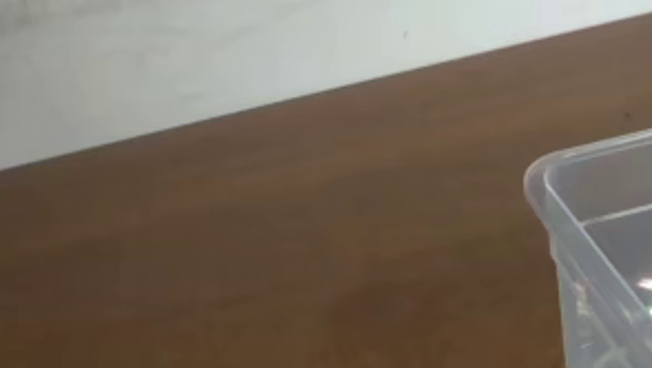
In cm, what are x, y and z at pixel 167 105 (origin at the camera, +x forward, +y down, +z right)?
(62.5, -6.9, -13.8)

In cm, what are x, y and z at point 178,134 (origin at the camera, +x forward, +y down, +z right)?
(62.0, -4.3, -12.7)

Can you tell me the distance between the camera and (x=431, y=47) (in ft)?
2.09

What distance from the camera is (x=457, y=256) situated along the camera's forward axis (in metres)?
0.41

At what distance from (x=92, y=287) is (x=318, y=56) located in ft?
0.94

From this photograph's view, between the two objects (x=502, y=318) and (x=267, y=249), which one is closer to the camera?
(x=502, y=318)

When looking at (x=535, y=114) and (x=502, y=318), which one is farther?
(x=535, y=114)

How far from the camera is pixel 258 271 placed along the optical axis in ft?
1.41

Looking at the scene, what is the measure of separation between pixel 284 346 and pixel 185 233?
0.471ft

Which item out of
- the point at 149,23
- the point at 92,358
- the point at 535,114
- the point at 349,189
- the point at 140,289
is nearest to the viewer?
the point at 92,358

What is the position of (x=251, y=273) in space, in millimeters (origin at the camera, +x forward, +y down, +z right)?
(427, 53, -44)

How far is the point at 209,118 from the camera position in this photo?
0.64 metres

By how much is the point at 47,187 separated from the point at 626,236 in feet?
1.50

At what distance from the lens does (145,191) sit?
543 mm

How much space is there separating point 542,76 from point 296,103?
20.6cm

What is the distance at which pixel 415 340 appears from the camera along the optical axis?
35.4 cm

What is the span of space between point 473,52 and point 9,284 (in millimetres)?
424

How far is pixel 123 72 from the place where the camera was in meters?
0.60

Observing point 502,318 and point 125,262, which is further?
point 125,262

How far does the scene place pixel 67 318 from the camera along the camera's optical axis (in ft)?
1.39

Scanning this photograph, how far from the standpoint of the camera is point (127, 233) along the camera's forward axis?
493mm

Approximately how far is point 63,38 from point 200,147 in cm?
14.4

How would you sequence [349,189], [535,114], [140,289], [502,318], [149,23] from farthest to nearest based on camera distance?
[149,23], [535,114], [349,189], [140,289], [502,318]
